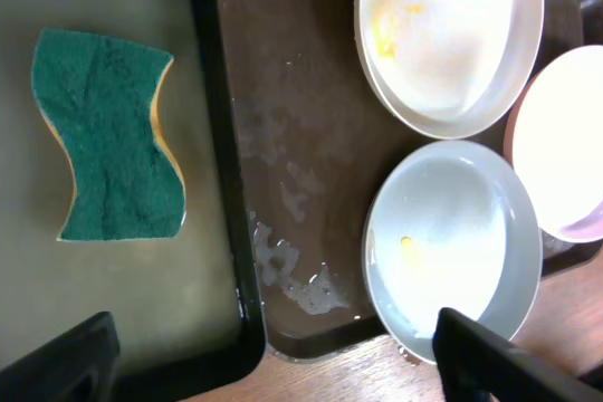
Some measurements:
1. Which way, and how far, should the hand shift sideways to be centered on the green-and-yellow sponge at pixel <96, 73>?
Left by 9.9 cm.
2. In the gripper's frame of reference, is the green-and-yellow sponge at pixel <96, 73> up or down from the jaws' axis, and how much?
Up by 4.8 cm.
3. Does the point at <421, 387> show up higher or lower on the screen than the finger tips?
Lower.
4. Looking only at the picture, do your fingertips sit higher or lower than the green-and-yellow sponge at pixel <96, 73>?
Lower.
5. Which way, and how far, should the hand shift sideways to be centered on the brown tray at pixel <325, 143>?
Right by 3.7 cm.
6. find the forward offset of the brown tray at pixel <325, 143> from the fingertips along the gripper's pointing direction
20.2 cm.
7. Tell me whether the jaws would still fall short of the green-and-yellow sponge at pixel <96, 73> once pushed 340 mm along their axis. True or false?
False.
